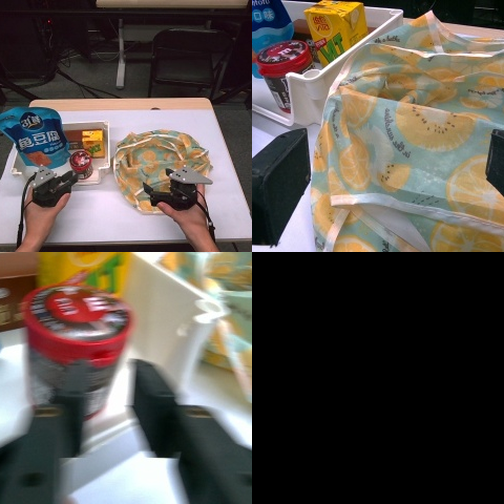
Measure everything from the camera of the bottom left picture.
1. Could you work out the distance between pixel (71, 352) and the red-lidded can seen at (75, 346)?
4mm
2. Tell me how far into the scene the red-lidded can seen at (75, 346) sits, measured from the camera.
108mm
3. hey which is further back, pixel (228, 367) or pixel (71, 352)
pixel (228, 367)
